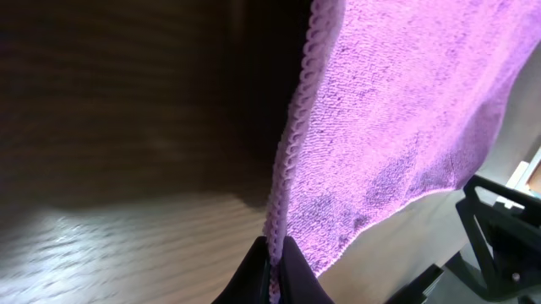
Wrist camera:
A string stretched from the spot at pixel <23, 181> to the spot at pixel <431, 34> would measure 16.7 centimeters.
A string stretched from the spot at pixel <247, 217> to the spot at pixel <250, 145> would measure 3.6 centimeters.
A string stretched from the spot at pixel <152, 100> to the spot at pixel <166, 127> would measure 0.9 centimeters.
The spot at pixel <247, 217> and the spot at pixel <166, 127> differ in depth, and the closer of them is the spot at pixel <166, 127>.
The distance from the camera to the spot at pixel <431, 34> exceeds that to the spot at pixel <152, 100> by 6.3 centimeters.
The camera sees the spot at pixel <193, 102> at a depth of 7.9 centimeters.
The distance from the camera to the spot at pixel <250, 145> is 9.9 centimeters.
